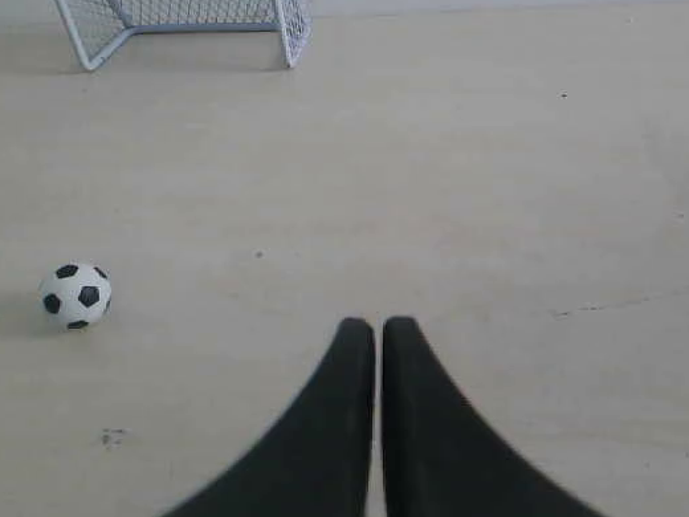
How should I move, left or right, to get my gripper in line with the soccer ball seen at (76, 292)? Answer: To grasp the soccer ball seen at (76, 292), the jaws have to slide left.
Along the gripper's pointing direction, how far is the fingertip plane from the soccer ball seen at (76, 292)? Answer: Ignoring sideways offset, the soccer ball seen at (76, 292) is ahead of the fingertips along the gripper's axis by 196 millimeters.
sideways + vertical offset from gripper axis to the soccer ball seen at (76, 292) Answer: The sideways and vertical offset from the gripper's axis to the soccer ball seen at (76, 292) is 154 millimeters to the left and 94 millimeters down.
